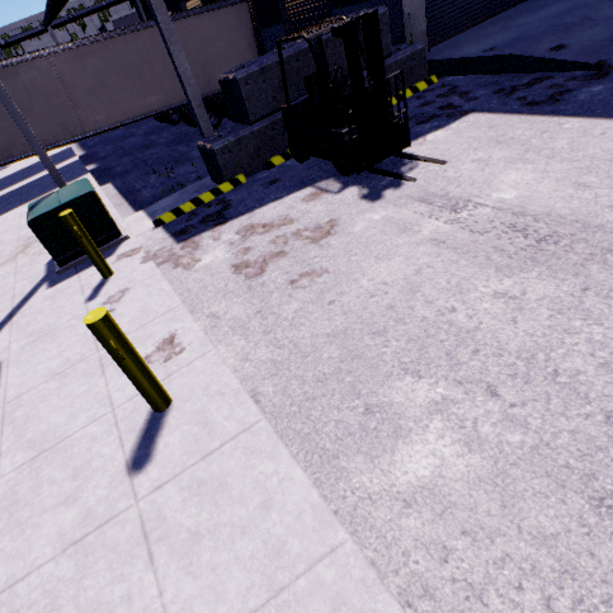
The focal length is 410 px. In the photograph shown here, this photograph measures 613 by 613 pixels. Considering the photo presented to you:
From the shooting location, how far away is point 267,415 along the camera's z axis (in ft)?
12.1

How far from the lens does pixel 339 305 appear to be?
4694 millimetres

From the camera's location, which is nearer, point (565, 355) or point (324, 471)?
point (324, 471)

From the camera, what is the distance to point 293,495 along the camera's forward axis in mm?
2868

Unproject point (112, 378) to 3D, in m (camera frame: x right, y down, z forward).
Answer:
(-2.25, 0.84, 4.48)

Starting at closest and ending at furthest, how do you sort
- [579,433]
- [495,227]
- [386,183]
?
[579,433], [495,227], [386,183]

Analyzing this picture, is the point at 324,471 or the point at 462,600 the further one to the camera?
the point at 324,471

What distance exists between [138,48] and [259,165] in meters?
9.58

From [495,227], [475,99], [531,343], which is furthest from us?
[475,99]

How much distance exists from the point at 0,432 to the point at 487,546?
16.0 ft

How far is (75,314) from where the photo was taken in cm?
598

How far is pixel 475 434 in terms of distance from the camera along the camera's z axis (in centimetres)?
307

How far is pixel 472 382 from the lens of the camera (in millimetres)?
3439

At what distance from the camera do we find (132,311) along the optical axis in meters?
5.57

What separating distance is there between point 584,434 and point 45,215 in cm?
811

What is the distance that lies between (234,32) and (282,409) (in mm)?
17260

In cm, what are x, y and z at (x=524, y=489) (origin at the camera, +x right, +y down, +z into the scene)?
(140, 119, 270)

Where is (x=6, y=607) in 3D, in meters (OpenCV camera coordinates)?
(-2.20, 2.21, 2.69)

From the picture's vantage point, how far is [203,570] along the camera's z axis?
102 inches

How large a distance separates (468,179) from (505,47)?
219 inches

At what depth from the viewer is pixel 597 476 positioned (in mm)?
2665

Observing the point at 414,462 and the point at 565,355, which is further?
the point at 565,355

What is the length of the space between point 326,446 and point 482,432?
3.85 ft
